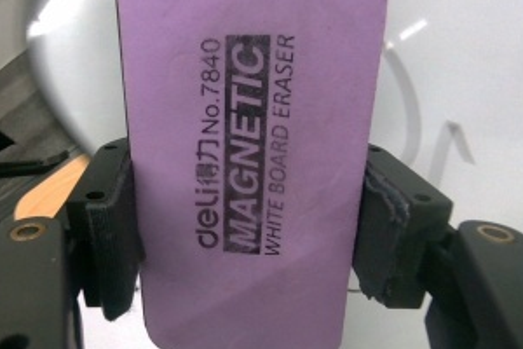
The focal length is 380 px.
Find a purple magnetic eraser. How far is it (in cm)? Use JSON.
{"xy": [251, 67], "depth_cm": 8.6}
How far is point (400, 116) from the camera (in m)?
0.316
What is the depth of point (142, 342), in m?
0.313
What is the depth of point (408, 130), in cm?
31.0
